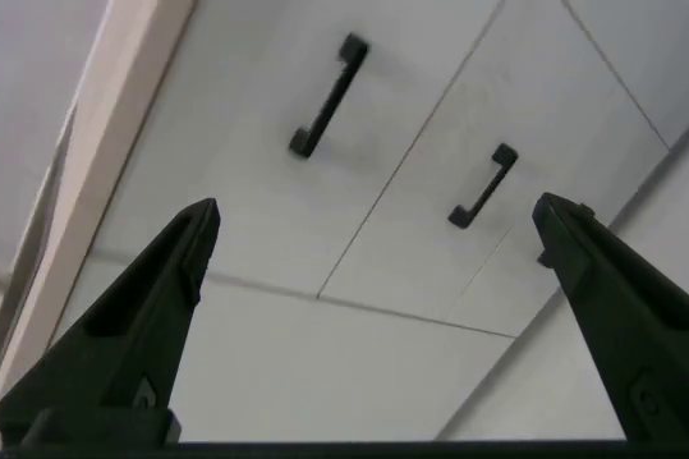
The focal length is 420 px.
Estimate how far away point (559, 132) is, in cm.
45.4
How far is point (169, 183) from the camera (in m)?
0.314
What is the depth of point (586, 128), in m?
0.470
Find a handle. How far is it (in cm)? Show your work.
Position in the image: (353, 51)
Opposite edges: (298, 153), (360, 39)
Size in pixels = sqrt((360 - 298)^2 + (153 - 39)^2) = 130 px
Physical size: about 9.6 cm
Depth = focal length * physical size / size in pixels = 420 * 9.6 / 130 = 31.0 cm
